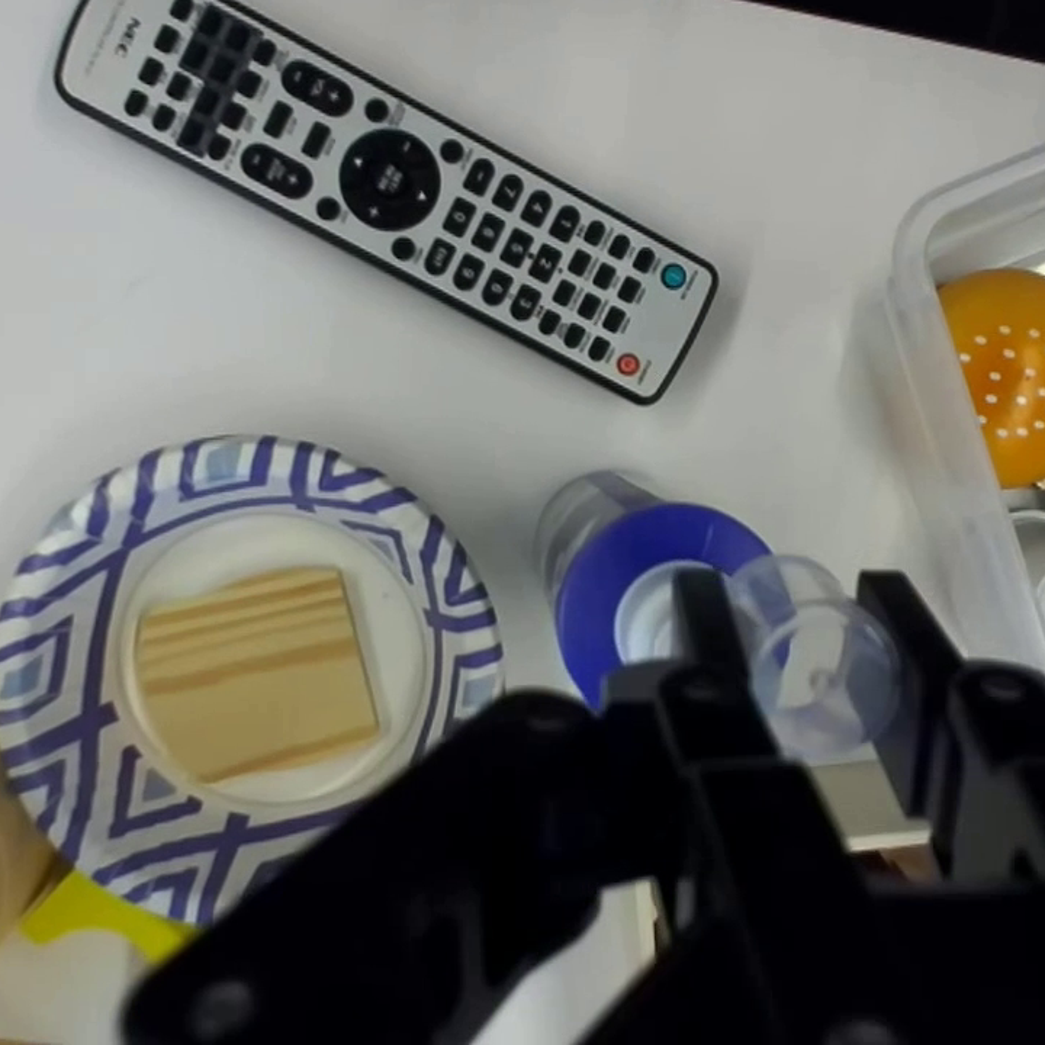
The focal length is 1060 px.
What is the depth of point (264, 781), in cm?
35.0
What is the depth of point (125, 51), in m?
0.318
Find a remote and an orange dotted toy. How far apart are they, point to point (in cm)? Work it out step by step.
Remote: pixel (182, 70), depth: about 32.0 cm
Orange dotted toy: pixel (1021, 321), depth: about 33.8 cm
Difference in the image plane: about 26.9 cm
Depth difference = 33.8 - 32.0 = 1.8 cm
Total distance = sqrt(difference in the image plane^2 + depth difference^2) = sqrt(26.9^2 + 1.8^2) = 27.0 cm
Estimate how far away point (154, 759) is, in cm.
34.5
